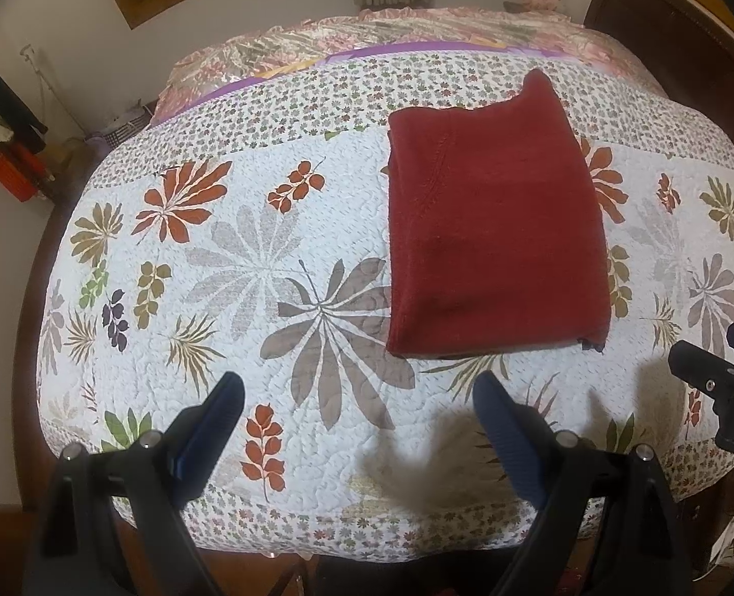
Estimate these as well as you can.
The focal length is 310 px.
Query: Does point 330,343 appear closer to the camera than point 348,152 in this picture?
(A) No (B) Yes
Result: (B) Yes
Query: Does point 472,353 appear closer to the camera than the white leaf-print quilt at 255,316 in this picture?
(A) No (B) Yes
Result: (B) Yes
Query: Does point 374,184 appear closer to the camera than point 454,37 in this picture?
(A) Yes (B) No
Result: (A) Yes
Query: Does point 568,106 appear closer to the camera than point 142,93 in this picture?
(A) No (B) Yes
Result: (B) Yes
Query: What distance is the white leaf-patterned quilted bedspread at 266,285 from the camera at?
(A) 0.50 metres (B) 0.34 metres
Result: (B) 0.34 metres
